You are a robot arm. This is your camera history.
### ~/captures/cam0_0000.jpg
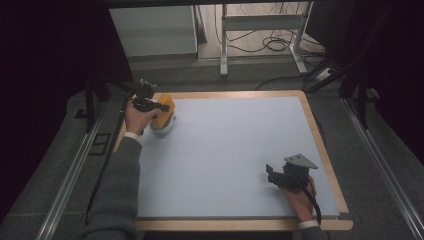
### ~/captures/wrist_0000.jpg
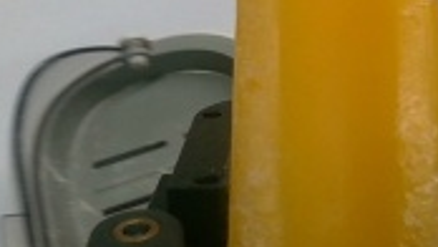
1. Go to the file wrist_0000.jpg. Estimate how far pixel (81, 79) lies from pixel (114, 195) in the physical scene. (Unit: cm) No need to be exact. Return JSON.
{"answer_cm": 4}
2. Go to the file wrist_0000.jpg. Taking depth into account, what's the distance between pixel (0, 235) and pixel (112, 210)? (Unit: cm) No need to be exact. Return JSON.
{"answer_cm": 5}
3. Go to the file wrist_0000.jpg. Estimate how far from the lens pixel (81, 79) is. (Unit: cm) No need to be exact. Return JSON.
{"answer_cm": 18}
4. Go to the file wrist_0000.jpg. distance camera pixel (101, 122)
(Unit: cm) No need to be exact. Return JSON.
{"answer_cm": 19}
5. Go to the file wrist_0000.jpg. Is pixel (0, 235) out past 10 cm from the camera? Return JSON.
{"answer": true}
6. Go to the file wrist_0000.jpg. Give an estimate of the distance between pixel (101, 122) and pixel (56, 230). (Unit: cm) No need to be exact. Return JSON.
{"answer_cm": 4}
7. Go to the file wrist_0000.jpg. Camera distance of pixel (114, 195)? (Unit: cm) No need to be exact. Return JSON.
{"answer_cm": 18}
